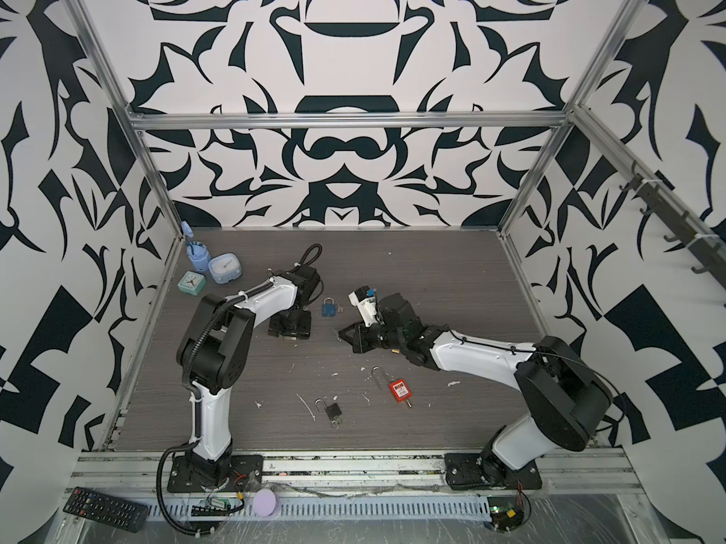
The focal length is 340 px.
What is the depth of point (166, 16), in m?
0.781
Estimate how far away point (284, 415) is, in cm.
84.2
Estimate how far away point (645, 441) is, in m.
0.733
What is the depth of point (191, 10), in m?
0.767
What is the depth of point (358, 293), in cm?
81.0
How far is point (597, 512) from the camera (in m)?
0.718
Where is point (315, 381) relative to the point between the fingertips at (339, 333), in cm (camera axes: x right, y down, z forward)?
-6.2, 13.0, 3.1
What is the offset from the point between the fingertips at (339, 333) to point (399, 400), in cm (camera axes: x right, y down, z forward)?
15.0, 16.3, -1.5
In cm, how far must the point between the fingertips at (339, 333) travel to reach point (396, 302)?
22.3
